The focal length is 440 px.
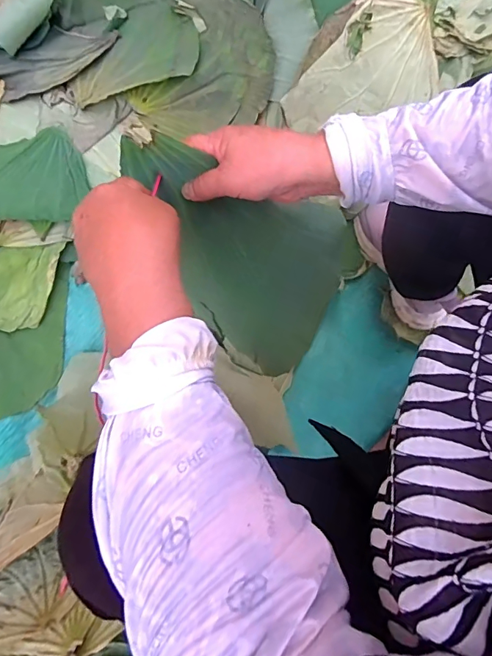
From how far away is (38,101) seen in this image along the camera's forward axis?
708 millimetres

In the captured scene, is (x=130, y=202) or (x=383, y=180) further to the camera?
(x=383, y=180)

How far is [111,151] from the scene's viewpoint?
2.348 feet

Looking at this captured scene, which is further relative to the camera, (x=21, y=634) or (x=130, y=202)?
(x=21, y=634)

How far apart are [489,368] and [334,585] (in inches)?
5.15

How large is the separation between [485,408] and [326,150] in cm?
19.7

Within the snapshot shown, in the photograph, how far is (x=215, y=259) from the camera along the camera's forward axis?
17.35 inches

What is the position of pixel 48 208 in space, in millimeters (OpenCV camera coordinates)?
(-314, -193, 683)

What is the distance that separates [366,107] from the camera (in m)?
0.683

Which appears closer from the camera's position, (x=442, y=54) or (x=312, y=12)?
(x=312, y=12)

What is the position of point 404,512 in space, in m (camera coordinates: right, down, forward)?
(0.070, 0.079, 0.207)

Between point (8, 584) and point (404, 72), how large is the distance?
0.893 m

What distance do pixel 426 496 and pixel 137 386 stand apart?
14.3 centimetres

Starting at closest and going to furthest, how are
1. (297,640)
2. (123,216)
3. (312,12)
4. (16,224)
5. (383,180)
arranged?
(297,640) < (123,216) < (383,180) < (312,12) < (16,224)

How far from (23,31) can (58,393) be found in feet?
1.991

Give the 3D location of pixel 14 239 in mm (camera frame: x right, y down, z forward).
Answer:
(-381, -151, 716)

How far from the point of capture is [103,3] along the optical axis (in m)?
0.706

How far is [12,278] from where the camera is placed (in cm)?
73.8

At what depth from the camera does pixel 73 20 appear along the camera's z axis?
727 mm

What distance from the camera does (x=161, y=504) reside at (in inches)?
8.51

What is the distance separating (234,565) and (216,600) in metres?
0.014

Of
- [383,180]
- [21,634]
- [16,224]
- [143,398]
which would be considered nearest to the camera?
[143,398]

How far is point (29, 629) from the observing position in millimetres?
483
